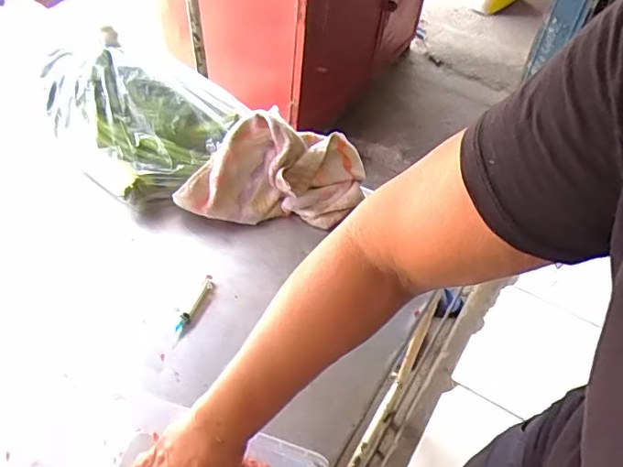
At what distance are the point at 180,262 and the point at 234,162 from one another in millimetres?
168

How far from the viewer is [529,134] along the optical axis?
0.828 feet

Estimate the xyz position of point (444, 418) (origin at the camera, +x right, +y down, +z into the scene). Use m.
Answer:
(0.333, 0.464, 1.280)

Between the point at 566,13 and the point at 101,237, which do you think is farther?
the point at 566,13

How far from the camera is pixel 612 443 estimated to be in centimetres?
22.7

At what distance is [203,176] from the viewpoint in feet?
2.504

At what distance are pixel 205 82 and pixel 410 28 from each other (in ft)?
4.852

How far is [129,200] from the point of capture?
0.767 m

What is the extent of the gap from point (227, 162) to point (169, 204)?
0.112m

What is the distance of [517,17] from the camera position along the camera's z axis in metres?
2.456

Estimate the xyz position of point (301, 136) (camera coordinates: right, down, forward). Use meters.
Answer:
(-0.015, -0.149, 0.791)

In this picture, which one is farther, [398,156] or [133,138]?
[398,156]

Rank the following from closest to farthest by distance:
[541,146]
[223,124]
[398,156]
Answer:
[541,146], [223,124], [398,156]

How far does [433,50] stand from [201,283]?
1880 millimetres

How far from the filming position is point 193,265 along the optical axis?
748 mm

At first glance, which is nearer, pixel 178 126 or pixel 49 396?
pixel 49 396

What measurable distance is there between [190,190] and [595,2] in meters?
0.945

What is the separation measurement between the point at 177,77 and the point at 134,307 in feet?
1.213

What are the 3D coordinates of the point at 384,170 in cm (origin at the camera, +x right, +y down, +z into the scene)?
(28.5, -24.6, 200.5)

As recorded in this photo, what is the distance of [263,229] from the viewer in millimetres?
784

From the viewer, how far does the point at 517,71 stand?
2291mm

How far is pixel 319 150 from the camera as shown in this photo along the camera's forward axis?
79.7cm

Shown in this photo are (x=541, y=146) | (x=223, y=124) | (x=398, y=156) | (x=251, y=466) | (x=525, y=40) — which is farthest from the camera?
(x=525, y=40)
